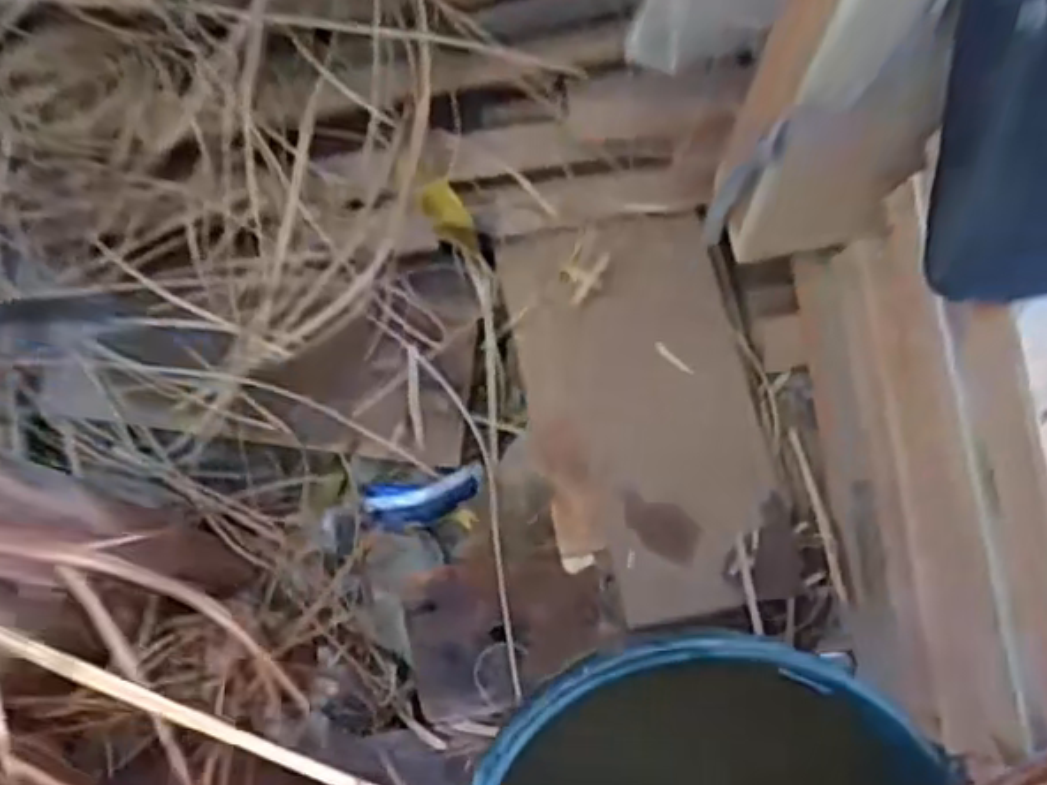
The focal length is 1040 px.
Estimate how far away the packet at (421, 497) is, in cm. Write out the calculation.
Opposite edges: (360, 506), (484, 482)
True size: about 12.5 cm
Size in the image = sqrt((484 - 360)^2 + (506 - 482)^2) = 126 px
Distance from the camera = focal length * true size / size in the image = 1040 * 12.5 / 126 = 103.2 cm
